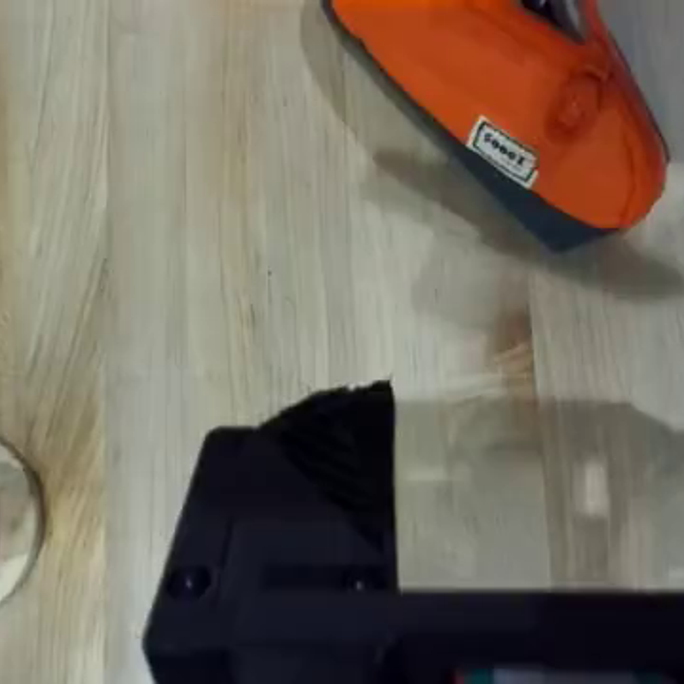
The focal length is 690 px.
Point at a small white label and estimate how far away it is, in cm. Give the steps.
Location: (493, 143)
Edges: (471, 130), (537, 175)
Size in pixels = √((537 − 471)² + (175 − 130)²) = 80 px
Actual size ≈ 3.8 cm
Distance = focal length × actual size ÷ size in pixels = 690 × 3.8 ÷ 80 = 32.8 cm
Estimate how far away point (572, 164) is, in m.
0.302
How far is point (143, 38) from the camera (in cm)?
39.8
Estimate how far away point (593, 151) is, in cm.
29.2
